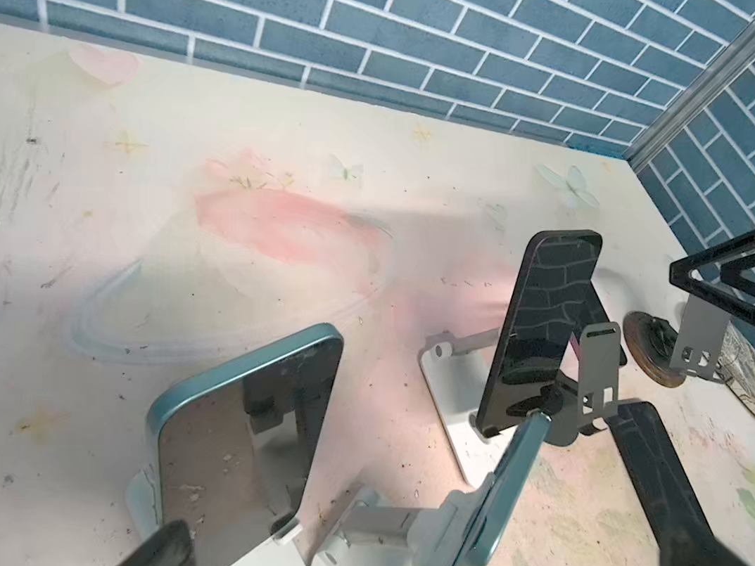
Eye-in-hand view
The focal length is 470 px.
Query: How far do the arm's fingertips sit from the phone at pixel (552, 306)? No need to be exact. Reply in plain English.
Result: Close to 25 centimeters.
